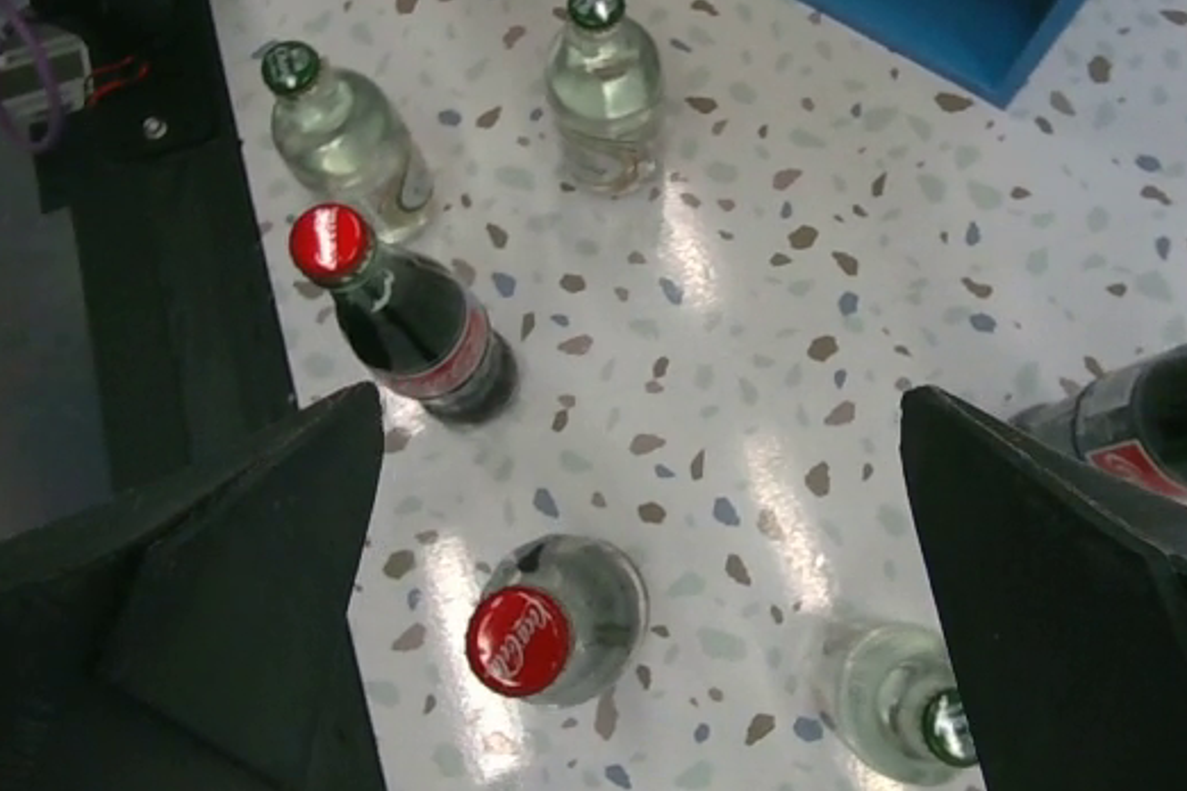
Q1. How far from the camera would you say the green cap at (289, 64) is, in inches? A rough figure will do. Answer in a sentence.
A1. The estimated depth of the green cap at (289, 64) from the camera is 16 inches.

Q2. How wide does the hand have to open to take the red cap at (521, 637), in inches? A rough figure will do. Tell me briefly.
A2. The red cap at (521, 637) measures 1 inch across.

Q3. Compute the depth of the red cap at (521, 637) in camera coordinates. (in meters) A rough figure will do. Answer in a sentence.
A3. The red cap at (521, 637) has a depth from the camera of 0.23 meters.

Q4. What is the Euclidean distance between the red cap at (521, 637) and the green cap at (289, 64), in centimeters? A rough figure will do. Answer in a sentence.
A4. The estimated distance from the green cap at (289, 64) to the red cap at (521, 637) is 29 centimeters.

